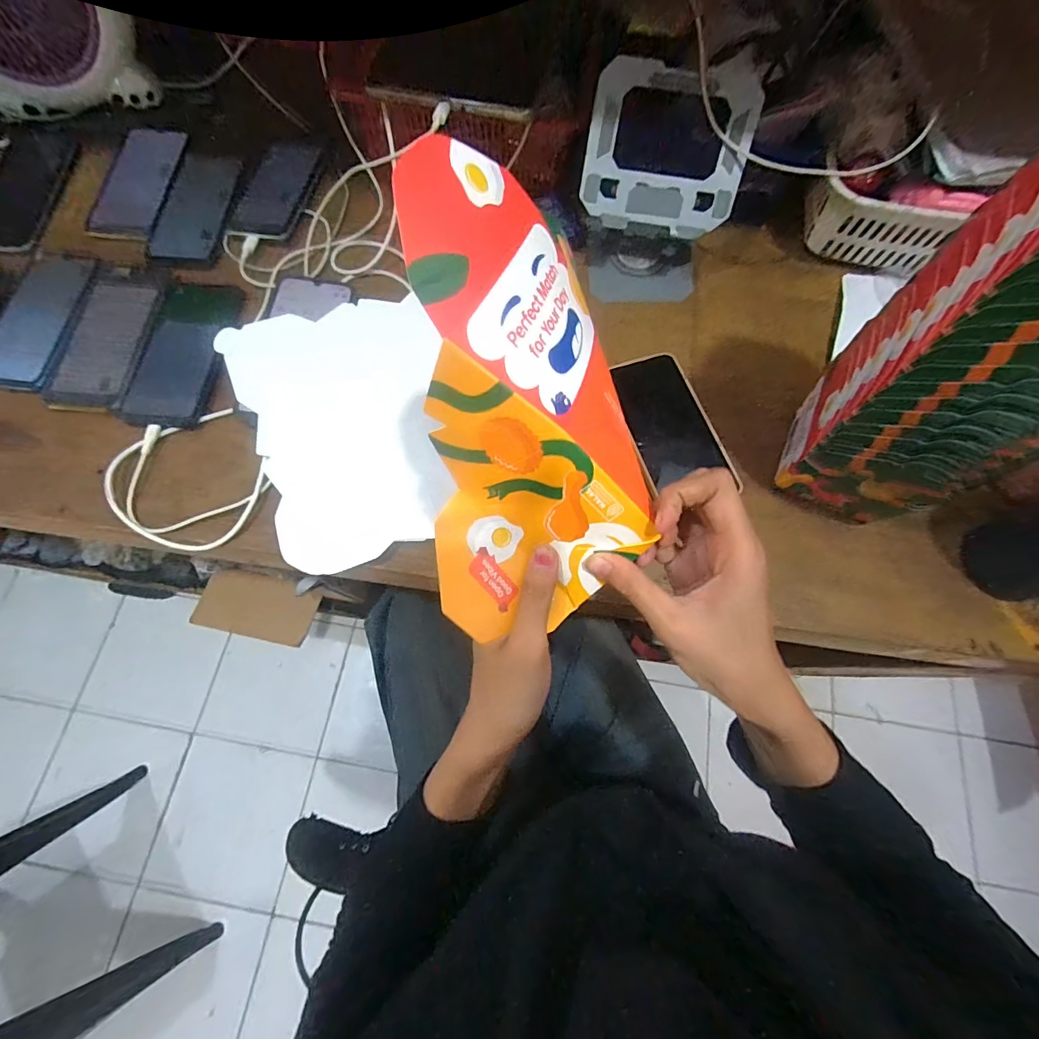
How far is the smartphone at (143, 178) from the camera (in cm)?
52.1
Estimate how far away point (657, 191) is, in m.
0.42
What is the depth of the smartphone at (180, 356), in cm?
44.1
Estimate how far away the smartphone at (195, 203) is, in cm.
50.7
